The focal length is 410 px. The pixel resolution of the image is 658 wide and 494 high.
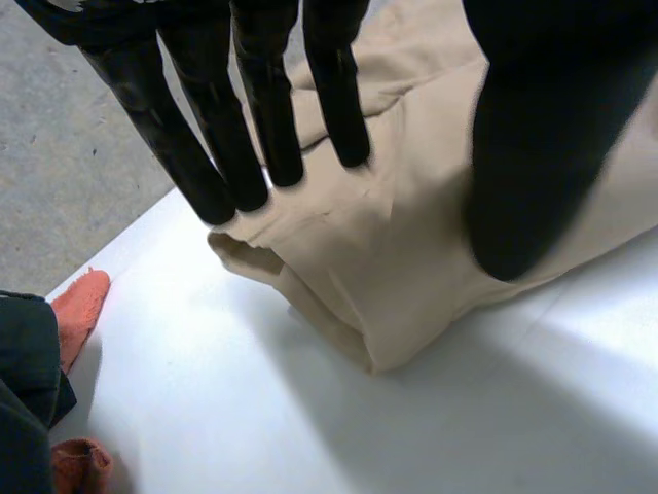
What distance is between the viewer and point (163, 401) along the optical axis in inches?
8.69

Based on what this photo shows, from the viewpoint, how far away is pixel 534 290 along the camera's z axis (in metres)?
0.15

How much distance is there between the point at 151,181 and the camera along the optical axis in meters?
0.57

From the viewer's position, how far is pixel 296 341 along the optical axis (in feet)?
0.67

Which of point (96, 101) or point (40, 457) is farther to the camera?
point (96, 101)

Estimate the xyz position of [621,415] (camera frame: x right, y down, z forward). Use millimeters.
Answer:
(83, 47, 114)

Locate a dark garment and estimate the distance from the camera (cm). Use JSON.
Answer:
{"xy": [21, 355], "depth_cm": 23.2}

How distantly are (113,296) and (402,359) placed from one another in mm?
320

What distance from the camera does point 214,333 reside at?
0.24 meters

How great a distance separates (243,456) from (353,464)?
0.172 ft

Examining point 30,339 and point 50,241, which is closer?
point 30,339

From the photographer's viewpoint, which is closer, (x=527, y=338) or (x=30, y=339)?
(x=527, y=338)

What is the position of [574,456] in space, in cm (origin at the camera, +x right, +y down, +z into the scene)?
(6.9, 5.8, 11.2)

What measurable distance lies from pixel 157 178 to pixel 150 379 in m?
0.40

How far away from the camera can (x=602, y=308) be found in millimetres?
138

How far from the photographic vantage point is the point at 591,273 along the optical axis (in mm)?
149

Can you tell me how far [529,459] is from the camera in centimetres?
11.6

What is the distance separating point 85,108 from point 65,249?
0.624 ft
